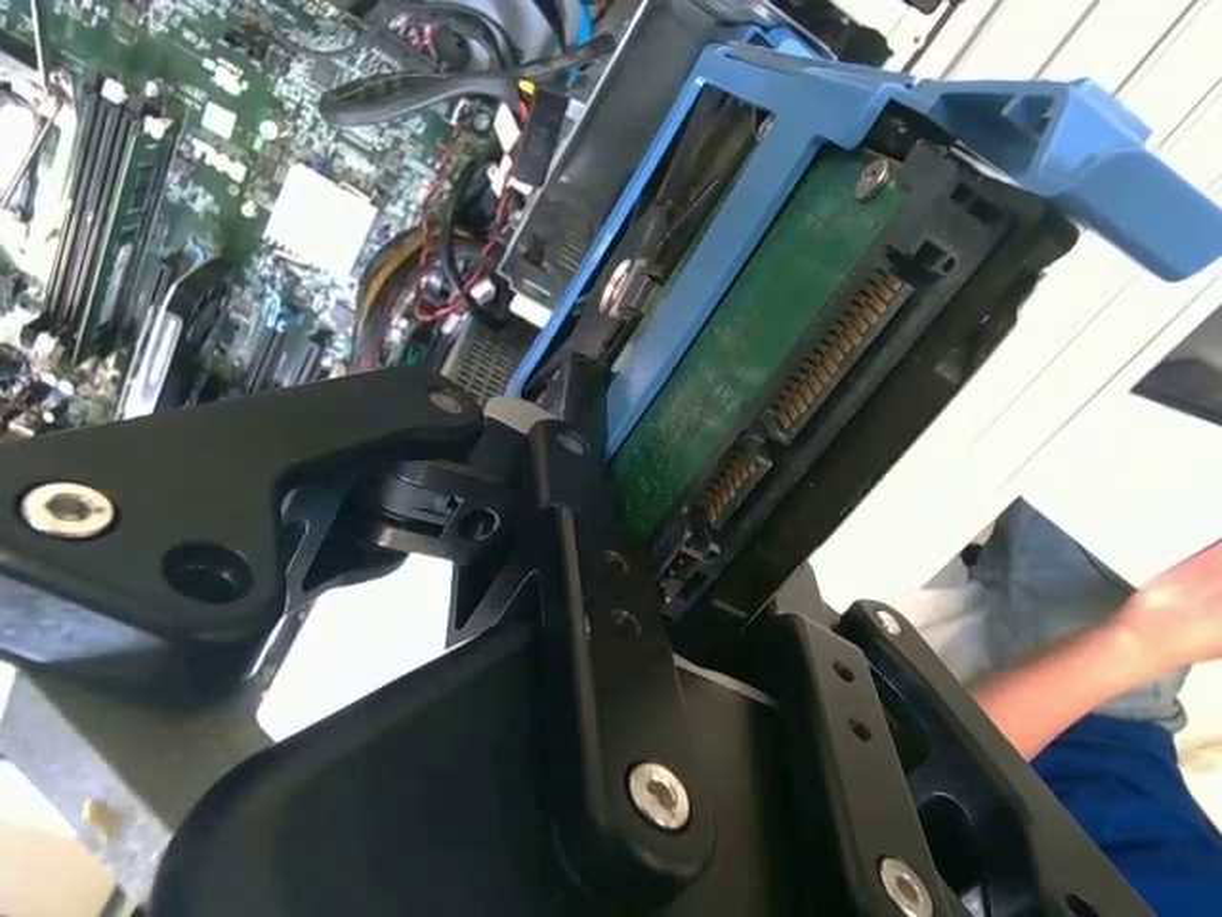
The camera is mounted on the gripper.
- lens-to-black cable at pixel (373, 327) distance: 34.3 cm
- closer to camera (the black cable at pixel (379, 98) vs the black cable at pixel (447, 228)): The black cable at pixel (379, 98)
